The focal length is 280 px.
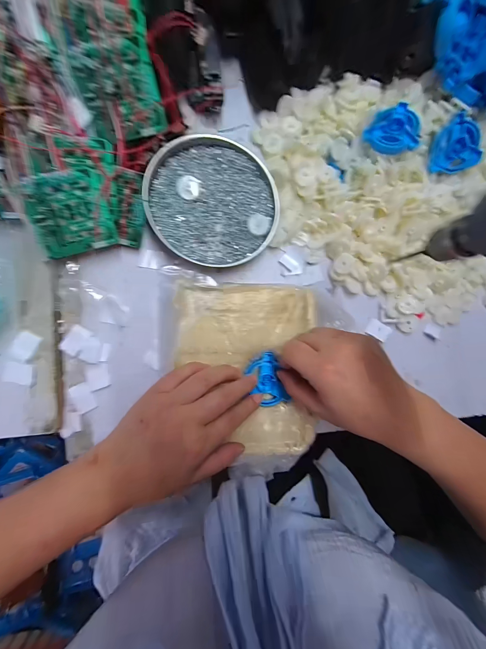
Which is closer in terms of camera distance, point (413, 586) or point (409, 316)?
point (413, 586)

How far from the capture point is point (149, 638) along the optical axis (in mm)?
164

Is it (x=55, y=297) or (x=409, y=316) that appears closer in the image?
(x=55, y=297)

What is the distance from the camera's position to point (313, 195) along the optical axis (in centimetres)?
31.2

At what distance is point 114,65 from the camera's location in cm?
24.3

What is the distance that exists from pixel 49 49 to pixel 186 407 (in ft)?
1.074

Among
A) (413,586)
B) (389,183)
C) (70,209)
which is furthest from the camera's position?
(389,183)

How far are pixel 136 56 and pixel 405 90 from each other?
0.287 m

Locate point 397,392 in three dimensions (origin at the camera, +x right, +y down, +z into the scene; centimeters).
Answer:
(12.7, 5.6, 22.7)

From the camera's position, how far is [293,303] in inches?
11.78

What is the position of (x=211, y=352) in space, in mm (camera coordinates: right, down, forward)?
(-33, 28, 284)

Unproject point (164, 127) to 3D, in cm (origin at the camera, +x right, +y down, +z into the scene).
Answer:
(-7.6, -19.0, 26.7)

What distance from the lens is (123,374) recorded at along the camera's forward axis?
0.982 feet

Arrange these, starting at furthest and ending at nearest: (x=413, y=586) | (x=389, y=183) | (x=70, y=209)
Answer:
(x=389, y=183)
(x=70, y=209)
(x=413, y=586)

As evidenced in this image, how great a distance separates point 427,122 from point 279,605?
0.452m

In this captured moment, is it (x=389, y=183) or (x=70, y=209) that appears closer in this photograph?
(x=70, y=209)

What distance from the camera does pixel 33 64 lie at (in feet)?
0.755

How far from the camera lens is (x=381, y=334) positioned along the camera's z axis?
33.4 centimetres

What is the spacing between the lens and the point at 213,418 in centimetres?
24.3

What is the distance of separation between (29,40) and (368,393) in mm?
399

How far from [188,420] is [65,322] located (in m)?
0.172

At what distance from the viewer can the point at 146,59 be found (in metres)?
0.245

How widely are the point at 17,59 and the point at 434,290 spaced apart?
46.9 cm
